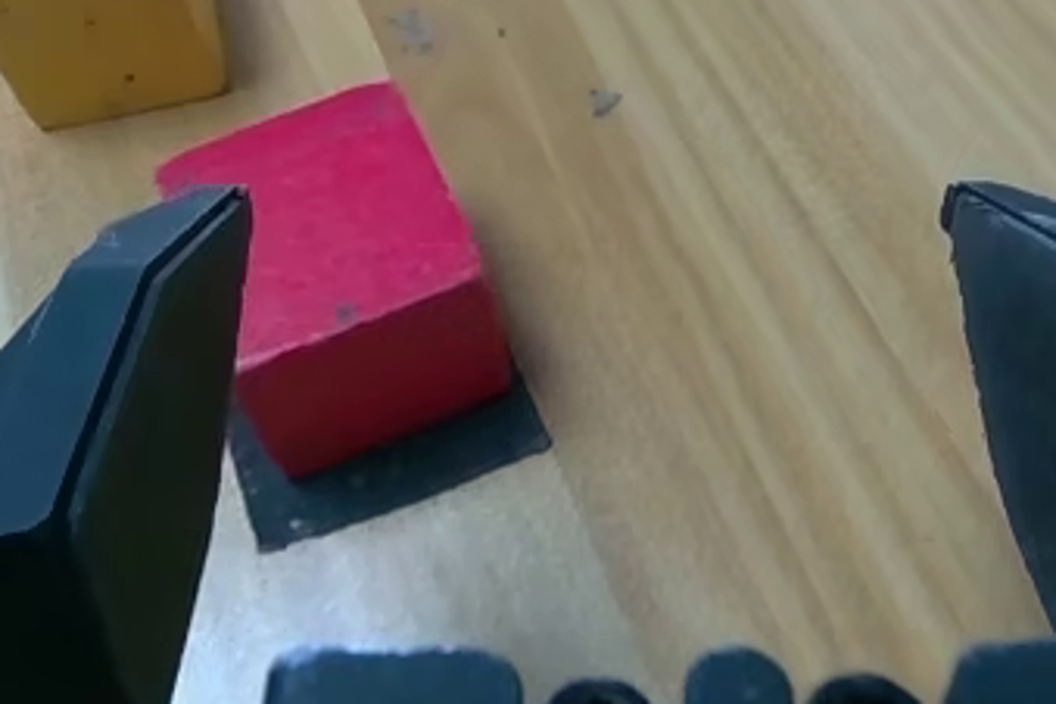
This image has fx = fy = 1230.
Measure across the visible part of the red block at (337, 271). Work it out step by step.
Real span ≈ 5.1 cm
Endpoints: (278, 119), (402, 435)
Span in pixels = √((402 - 278)² + (435 - 119)²) = 339 px
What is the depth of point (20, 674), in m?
0.079
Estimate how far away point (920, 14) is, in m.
0.230
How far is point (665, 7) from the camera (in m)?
0.238
